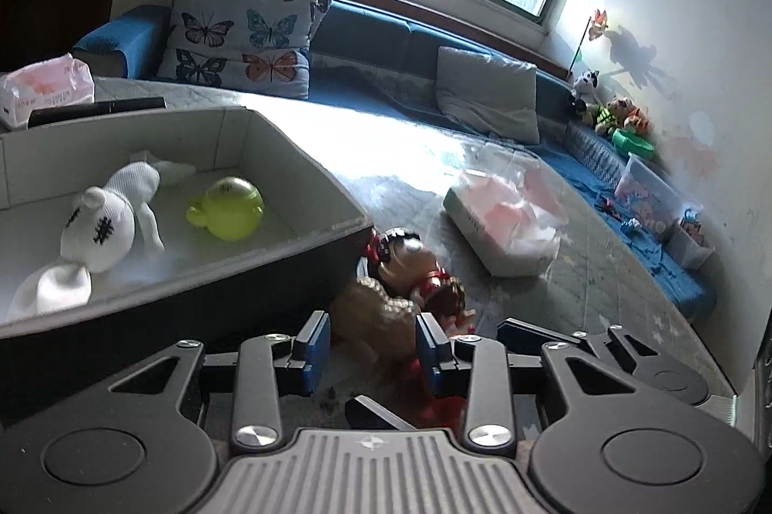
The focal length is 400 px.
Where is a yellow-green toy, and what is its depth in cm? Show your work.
Pixel: (228, 206)
Opposite edges: (213, 235), (243, 179)
Span in the image = sqrt((243 - 213)^2 + (235 - 179)^2) = 64 px
Physical span ≈ 4.9 cm
Depth = focal length * physical span / span in the image = 400 * 4.9 / 64 = 30.6 cm
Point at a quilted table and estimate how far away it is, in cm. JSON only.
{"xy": [559, 276], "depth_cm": 43.9}
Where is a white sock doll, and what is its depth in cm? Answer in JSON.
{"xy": [101, 222], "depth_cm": 21.6}
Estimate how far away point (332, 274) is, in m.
0.285
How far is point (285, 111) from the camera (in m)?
0.559
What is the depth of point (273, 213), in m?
0.360
